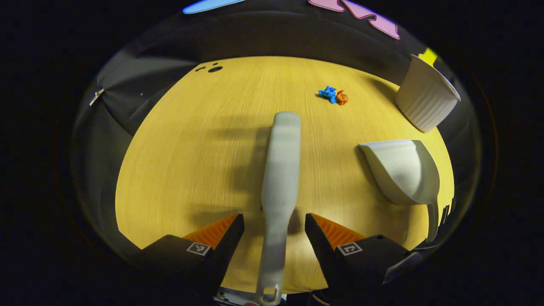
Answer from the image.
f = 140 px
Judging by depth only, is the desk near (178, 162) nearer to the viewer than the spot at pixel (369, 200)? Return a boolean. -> False
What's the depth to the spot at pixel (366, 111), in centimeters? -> 25.4 centimeters.
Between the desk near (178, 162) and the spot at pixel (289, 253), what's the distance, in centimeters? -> 22.7 centimeters.
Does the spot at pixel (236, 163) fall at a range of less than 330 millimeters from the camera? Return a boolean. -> True
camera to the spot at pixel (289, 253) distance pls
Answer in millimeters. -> 129 millimeters.
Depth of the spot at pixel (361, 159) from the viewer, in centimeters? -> 19.4 centimeters.
